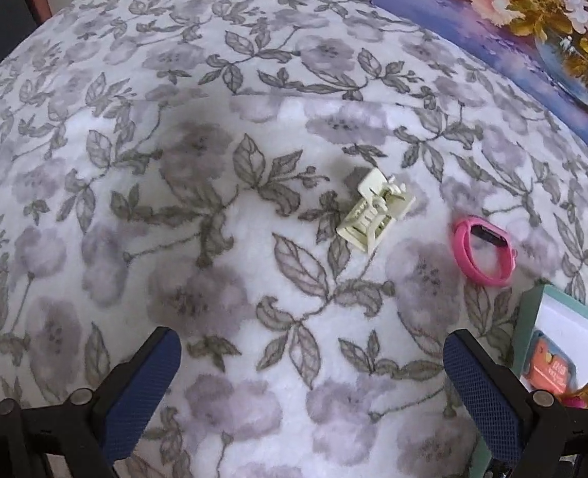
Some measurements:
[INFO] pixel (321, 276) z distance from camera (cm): 22
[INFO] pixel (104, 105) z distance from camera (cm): 26
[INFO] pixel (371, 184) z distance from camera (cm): 20
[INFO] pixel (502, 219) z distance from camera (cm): 24
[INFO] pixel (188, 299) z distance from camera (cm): 21
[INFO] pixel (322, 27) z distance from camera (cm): 32
